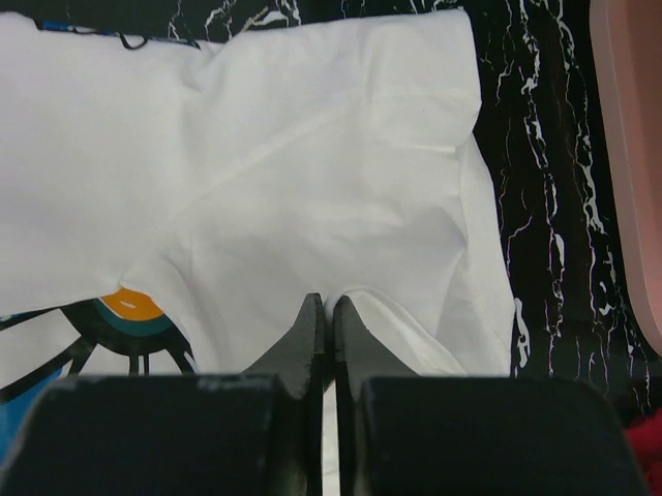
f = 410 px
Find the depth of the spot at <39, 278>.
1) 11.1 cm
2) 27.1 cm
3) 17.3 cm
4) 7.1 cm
3
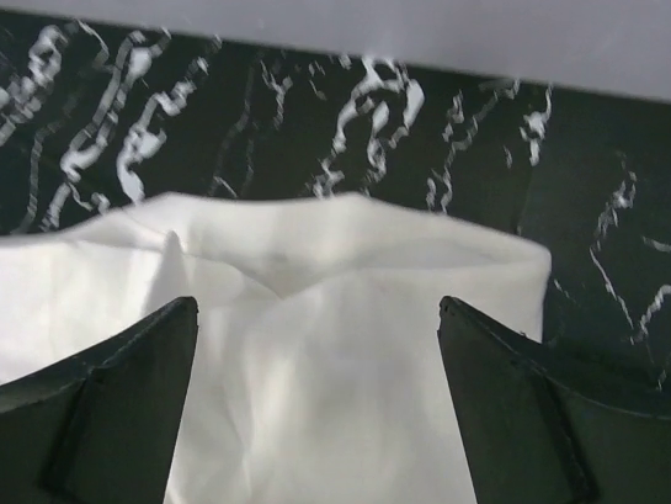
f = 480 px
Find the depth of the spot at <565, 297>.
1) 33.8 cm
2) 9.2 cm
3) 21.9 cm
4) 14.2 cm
3
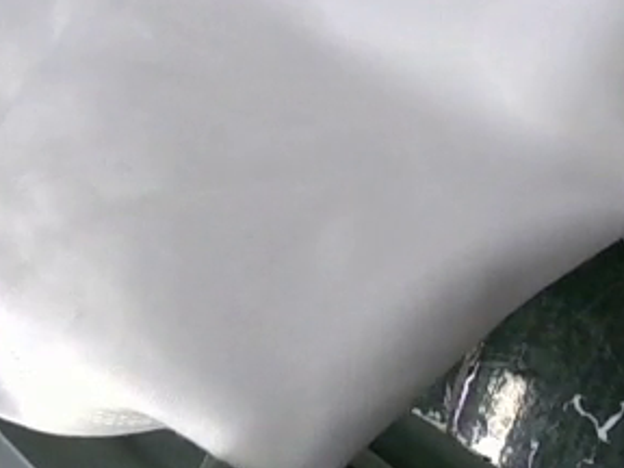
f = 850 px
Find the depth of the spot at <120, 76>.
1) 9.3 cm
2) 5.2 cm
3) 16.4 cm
3
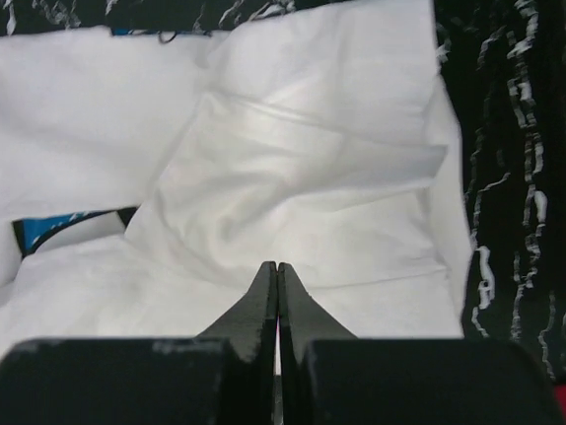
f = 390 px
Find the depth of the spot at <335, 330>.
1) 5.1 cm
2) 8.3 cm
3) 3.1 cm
2
